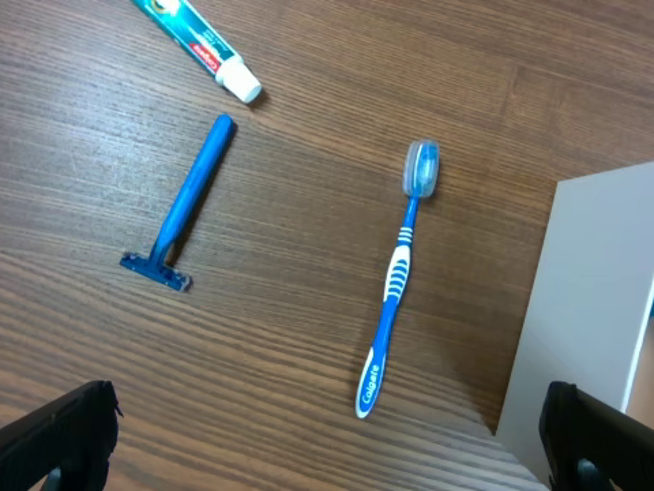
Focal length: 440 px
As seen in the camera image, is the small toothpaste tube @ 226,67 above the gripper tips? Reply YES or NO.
YES
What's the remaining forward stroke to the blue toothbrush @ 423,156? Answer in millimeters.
approximately 203 mm
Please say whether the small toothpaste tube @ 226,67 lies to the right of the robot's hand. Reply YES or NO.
NO
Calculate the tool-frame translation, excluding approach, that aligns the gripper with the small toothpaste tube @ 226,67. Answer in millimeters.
63 mm to the left, then 52 mm up
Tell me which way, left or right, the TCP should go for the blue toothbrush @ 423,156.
right
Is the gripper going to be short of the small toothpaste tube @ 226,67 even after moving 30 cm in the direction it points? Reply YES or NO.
NO
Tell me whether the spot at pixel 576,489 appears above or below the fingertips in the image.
below
